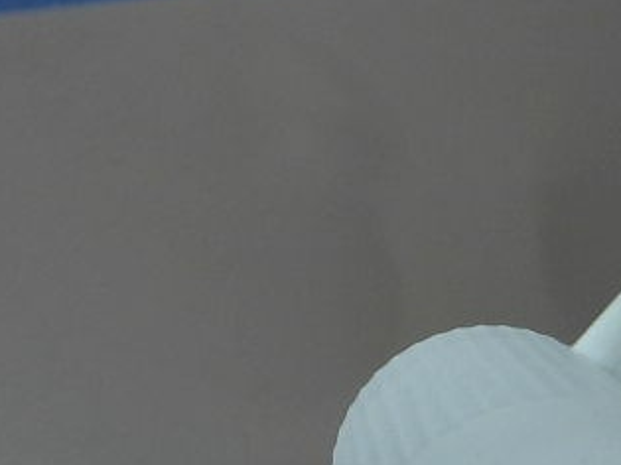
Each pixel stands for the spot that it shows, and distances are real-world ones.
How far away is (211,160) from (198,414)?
8.7 centimetres

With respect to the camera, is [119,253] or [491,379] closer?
[491,379]

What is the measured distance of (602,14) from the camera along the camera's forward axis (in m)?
0.292

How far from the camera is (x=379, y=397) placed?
188mm

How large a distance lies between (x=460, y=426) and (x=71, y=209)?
0.189 metres

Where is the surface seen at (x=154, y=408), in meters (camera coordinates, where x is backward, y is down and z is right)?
(-0.317, 0.061, -0.053)

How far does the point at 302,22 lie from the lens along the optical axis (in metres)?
0.299

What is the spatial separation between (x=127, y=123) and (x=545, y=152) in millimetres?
138

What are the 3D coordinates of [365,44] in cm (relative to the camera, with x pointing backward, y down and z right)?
(-29.8, -6.2, 1.8)

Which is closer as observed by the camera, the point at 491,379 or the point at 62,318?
the point at 491,379

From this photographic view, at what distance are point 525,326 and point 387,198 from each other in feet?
0.203

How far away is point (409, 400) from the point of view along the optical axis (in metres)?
0.178

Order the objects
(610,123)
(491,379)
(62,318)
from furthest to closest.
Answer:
(62,318)
(610,123)
(491,379)

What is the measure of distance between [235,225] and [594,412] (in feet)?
0.554

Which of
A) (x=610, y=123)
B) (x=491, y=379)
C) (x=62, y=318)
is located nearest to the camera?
(x=491, y=379)

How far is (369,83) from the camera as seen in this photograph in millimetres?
299

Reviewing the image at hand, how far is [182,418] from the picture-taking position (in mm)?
316

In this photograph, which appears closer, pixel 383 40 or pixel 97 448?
pixel 383 40

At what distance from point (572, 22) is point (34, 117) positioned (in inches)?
7.10

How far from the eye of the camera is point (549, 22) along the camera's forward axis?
0.961 feet

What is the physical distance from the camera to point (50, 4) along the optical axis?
305mm

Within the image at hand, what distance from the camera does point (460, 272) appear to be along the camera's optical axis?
303 mm

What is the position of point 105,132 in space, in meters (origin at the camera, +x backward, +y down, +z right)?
(-0.308, -0.034, -0.069)
